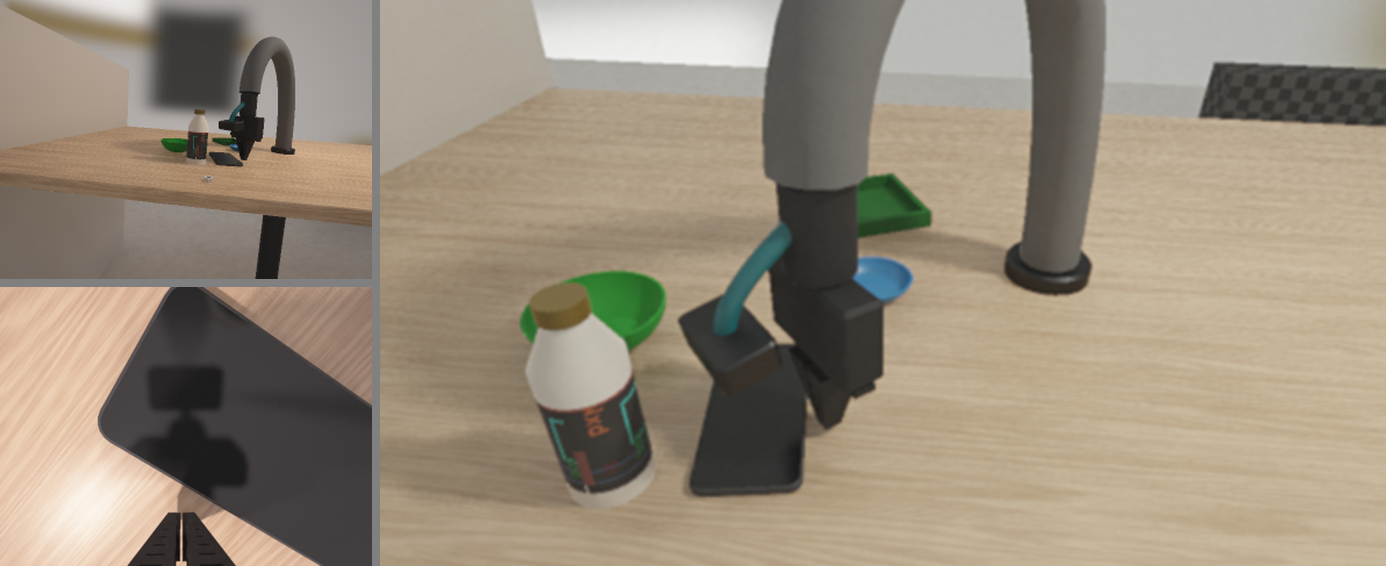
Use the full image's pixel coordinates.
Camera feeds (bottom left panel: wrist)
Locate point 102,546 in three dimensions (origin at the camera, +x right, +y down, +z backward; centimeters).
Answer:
(-4.5, 6.5, -11.0)

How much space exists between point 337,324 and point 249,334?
0.043 meters

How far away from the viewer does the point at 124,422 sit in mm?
90

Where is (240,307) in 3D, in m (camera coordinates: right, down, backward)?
(0.024, -0.052, -0.090)

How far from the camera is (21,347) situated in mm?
93

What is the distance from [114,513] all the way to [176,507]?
3.3cm

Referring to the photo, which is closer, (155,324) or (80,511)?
(155,324)

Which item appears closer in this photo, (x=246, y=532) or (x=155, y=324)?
(x=155, y=324)

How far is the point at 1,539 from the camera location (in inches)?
4.31

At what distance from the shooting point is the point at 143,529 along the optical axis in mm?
109

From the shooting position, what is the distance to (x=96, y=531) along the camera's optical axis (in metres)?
0.109

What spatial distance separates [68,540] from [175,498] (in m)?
0.063

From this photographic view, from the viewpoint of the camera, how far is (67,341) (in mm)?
92

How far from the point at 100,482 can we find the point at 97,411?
0.036 metres

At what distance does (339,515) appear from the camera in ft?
0.322

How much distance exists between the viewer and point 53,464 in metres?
0.102

